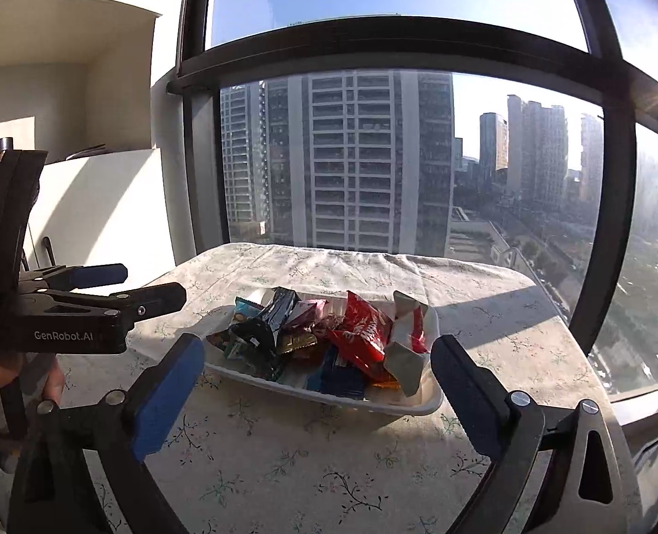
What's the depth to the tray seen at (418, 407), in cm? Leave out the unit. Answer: 21.2
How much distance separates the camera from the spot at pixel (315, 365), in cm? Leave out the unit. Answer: 29.6
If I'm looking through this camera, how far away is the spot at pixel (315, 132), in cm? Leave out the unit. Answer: 63.4
